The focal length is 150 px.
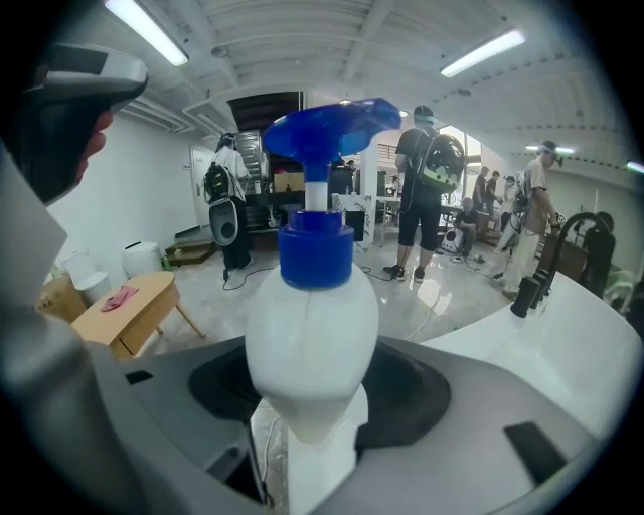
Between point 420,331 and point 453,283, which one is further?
point 453,283

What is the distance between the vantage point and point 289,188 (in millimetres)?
2114

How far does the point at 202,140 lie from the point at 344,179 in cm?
369.6

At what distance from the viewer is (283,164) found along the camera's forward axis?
338.2cm

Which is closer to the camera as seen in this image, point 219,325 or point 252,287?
point 219,325

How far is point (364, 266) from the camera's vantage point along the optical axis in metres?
1.724

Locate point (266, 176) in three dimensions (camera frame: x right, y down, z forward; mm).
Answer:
(-890, -1433, 2344)

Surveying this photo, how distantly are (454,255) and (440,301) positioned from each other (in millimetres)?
1518

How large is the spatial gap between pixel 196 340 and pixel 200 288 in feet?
2.423

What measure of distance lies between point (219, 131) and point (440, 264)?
16.393 feet

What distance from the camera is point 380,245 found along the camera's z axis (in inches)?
93.83

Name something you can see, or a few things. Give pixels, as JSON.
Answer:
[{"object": "bottle", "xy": [311, 342]}]

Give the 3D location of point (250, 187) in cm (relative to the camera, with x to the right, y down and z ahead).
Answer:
(-105.0, -112.1, 210.8)

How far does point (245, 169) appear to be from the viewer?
4.562ft

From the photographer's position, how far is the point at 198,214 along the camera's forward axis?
303.2cm

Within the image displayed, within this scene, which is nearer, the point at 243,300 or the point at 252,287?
the point at 243,300

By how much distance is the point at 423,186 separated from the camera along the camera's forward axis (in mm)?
1011

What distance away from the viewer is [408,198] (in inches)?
44.77
